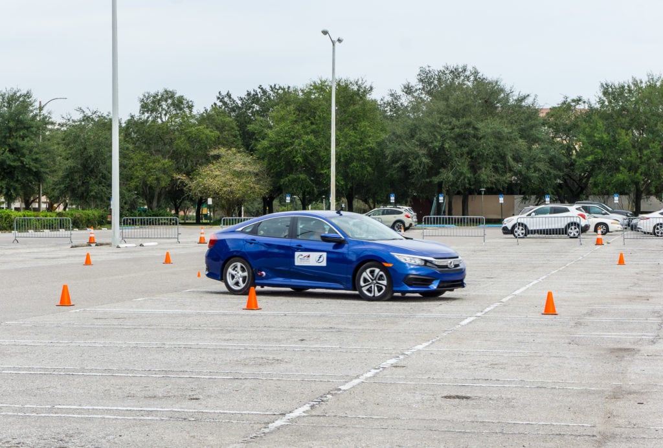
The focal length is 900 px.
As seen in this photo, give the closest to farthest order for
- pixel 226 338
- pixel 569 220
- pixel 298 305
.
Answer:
pixel 226 338, pixel 298 305, pixel 569 220

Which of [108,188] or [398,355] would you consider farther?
[108,188]

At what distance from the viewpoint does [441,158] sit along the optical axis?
73.4 m

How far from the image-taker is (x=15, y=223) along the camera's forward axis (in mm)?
40500

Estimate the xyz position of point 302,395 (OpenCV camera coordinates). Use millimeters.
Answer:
(-250, 1451, 7656)

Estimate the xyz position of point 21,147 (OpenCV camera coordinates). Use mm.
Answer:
(-20706, -5085, 60406)

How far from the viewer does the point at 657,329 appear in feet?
38.7

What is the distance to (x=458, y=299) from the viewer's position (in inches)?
631

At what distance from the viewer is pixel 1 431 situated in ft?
21.0

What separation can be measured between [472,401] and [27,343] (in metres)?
5.87

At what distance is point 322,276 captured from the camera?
15.7 m

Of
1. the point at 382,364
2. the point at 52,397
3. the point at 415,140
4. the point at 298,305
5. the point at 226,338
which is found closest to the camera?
the point at 52,397

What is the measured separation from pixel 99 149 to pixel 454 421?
241ft

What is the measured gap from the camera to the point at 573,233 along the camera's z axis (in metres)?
41.4

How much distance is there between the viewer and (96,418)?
6805mm

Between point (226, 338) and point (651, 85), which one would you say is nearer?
point (226, 338)

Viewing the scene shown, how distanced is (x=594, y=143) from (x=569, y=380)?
73.4 meters

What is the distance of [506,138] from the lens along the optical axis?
72.6 m

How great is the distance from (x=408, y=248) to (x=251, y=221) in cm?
318

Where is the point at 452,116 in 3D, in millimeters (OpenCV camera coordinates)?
(9973, -8803, 74250)

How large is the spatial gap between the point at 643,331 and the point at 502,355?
285cm

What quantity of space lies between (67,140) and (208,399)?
74.3 meters

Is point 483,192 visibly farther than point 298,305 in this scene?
Yes
